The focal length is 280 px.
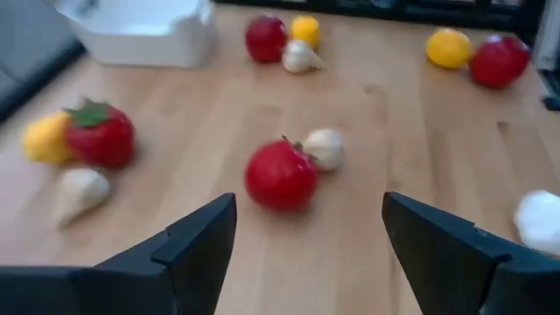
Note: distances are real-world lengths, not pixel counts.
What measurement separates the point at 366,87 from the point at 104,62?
40.9 centimetres

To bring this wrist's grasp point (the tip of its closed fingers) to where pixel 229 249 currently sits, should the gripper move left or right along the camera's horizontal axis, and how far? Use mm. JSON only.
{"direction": "left", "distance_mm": 29}

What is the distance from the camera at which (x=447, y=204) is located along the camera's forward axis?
0.970 ft

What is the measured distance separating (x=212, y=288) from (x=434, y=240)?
0.064 meters

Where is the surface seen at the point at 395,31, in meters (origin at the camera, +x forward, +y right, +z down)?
(0.517, 0.209, -0.236)

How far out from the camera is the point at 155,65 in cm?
44.0

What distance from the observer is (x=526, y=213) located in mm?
258

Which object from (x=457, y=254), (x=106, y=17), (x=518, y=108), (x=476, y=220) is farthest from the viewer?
(x=106, y=17)

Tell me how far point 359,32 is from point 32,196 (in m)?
0.532

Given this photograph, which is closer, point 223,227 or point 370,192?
point 223,227

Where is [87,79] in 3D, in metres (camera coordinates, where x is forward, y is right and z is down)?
(0.427, -0.296, -0.123)

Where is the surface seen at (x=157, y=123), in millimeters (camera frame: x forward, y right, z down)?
(368, -163, -47)

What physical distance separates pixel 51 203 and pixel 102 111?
0.112m

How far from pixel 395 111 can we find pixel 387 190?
0.132 metres

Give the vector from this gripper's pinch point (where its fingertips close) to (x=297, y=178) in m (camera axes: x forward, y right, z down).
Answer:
(0.140, 0.003, -0.003)

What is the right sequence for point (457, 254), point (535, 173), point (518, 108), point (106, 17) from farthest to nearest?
point (106, 17) → point (518, 108) → point (535, 173) → point (457, 254)

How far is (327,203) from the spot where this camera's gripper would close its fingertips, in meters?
0.192

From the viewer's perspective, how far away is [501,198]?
11.81 inches

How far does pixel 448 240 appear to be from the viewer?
0.069 metres

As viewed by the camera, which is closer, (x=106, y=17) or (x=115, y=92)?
(x=115, y=92)

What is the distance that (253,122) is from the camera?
0.370m

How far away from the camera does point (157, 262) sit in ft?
0.194

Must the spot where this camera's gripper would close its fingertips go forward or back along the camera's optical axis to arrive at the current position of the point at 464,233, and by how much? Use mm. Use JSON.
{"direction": "back", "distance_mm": 39}

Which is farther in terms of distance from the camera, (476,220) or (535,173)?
(535,173)

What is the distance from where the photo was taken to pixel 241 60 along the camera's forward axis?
456mm

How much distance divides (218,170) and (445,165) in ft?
0.861

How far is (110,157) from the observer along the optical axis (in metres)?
0.299
